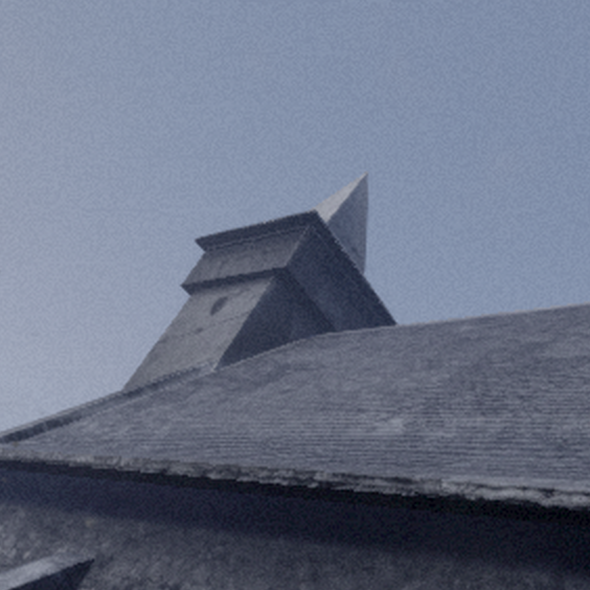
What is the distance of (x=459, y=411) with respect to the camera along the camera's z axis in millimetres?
7200

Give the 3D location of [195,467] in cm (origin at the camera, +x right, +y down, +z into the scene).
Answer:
(-93, 170, 689)

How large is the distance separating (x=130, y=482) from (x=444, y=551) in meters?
4.60

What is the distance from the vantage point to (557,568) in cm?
445

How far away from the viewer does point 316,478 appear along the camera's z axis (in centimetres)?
577

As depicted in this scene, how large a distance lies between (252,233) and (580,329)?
1000cm

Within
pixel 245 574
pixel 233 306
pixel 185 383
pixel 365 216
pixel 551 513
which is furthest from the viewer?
pixel 365 216

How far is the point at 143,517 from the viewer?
7841mm

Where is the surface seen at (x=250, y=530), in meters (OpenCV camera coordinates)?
(-0.38, 2.25, 6.62)

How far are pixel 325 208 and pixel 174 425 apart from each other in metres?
10.9

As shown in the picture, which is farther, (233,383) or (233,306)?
(233,306)

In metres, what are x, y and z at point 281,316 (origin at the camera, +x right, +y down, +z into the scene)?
(-0.23, 0.54, 16.04)

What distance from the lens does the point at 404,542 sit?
17.7ft

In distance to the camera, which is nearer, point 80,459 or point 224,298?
point 80,459

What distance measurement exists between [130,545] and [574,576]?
4.93 metres

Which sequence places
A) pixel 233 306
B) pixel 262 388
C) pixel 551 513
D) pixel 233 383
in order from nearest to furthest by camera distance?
pixel 551 513, pixel 262 388, pixel 233 383, pixel 233 306

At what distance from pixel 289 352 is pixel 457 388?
6.73 meters

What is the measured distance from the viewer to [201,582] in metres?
6.54

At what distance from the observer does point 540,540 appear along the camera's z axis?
465 centimetres

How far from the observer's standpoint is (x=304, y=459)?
681 cm

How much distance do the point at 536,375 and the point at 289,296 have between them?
9053 millimetres

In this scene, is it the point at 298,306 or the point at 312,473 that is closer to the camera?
the point at 312,473

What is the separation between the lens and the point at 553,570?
446cm
